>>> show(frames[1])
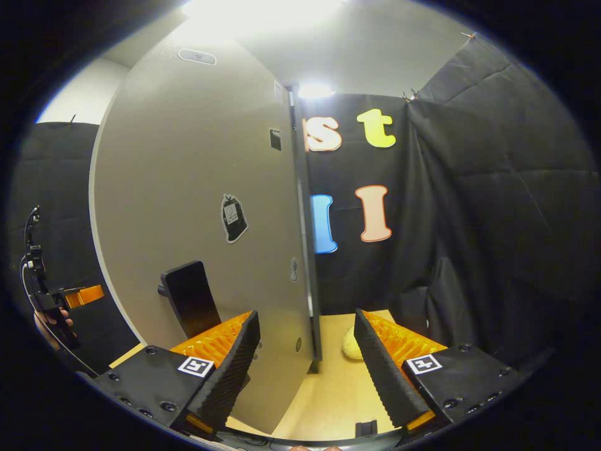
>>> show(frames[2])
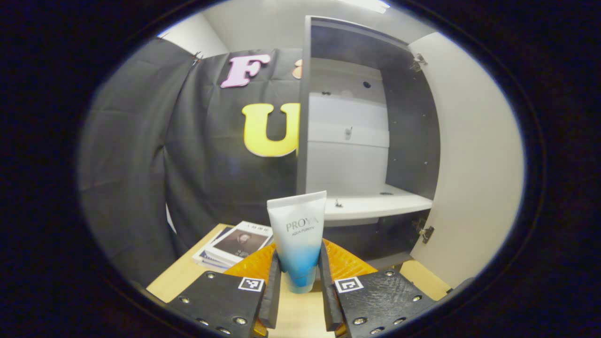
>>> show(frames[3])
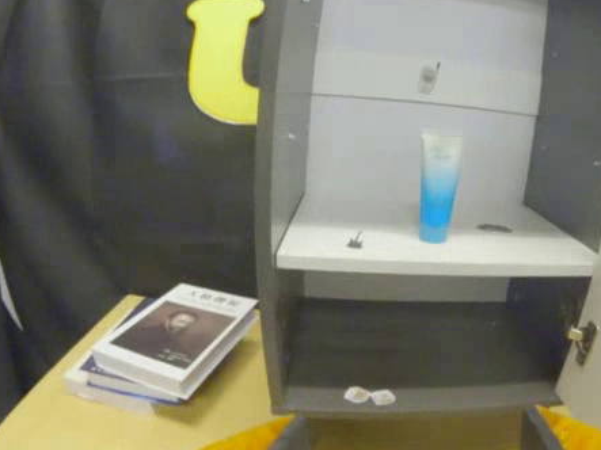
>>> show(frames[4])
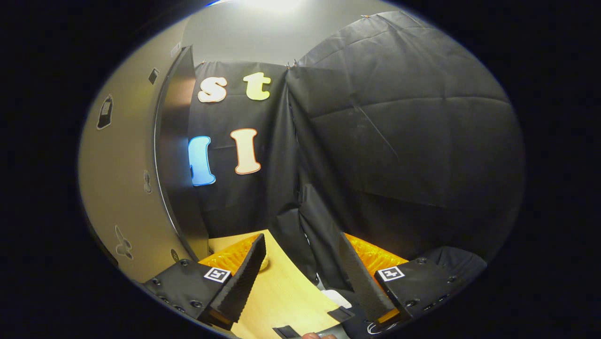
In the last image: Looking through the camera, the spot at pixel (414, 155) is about 36.9cm away.
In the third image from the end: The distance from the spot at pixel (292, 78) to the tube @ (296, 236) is 101.8cm.
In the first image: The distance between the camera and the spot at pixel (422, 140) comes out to 85.6cm.
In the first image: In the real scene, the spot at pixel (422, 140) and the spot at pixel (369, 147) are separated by 31.3cm, point to point.
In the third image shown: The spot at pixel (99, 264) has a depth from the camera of 105.0cm.
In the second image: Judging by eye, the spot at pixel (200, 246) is 52.1cm from the camera.
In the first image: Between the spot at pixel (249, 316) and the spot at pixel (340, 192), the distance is 87.9cm.
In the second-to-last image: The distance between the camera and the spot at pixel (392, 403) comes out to 48.6cm.
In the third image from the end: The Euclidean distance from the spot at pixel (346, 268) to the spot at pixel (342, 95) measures 64.2cm.
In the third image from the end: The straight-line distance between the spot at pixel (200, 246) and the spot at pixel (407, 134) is 104.4cm.
